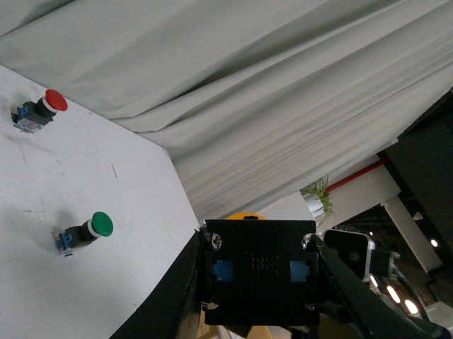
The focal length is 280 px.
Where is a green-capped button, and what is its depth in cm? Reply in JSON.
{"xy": [101, 222], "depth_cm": 39.3}
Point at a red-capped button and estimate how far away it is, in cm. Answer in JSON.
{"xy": [54, 98], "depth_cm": 43.2}
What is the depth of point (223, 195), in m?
1.585
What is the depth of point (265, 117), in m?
1.027
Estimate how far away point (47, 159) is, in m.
0.459
